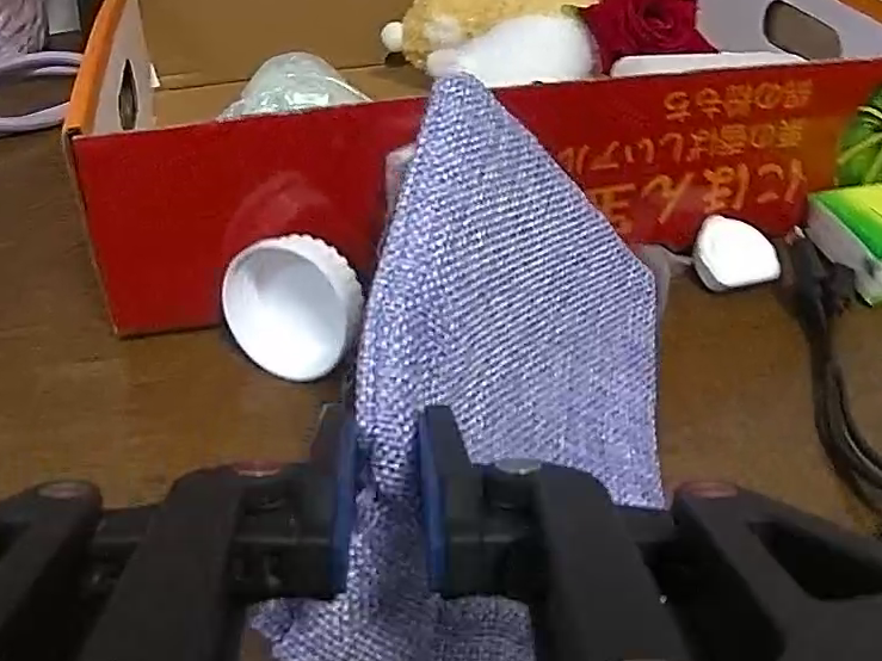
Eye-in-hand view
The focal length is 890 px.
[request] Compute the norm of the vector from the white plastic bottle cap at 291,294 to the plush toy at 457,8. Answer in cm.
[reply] 21.3 cm
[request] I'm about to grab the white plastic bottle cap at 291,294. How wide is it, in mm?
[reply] 41 mm
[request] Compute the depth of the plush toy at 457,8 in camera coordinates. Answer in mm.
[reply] 420 mm
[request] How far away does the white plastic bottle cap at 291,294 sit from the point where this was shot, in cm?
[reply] 25.5 cm
